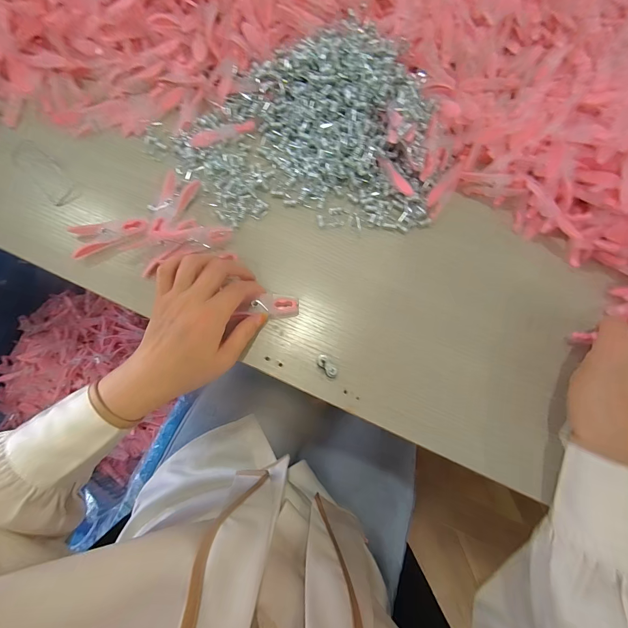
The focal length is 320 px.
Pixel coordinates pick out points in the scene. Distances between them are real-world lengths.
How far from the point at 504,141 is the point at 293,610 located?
49.0 centimetres

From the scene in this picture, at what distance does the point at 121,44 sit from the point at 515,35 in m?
0.506

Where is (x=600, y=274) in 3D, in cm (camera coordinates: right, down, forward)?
(32.1, -4.4, 35.4)

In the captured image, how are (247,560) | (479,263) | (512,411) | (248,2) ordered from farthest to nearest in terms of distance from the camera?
(248,2) → (479,263) → (512,411) → (247,560)

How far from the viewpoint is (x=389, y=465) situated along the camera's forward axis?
447 mm

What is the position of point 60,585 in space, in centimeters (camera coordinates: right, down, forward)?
(-14.8, 15.8, 18.2)

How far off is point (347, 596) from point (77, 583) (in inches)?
7.04

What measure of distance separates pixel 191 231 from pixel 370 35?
325 mm

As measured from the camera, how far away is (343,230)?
0.357 metres

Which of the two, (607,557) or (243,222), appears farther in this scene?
(243,222)

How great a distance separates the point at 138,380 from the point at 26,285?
0.869 m

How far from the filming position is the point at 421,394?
1.050 feet

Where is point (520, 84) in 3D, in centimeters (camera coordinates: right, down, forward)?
(26.9, -30.0, 41.6)

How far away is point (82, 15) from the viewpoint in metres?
0.372

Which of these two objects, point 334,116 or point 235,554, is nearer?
point 235,554

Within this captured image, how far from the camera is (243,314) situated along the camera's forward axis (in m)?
0.304

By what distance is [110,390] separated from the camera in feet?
0.855

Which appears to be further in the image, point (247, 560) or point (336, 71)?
point (336, 71)

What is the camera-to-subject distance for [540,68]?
0.419m

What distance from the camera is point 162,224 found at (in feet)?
1.111

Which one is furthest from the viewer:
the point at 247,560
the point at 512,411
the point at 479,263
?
the point at 479,263

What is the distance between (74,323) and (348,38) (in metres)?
0.848

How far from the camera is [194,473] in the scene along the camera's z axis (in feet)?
1.393
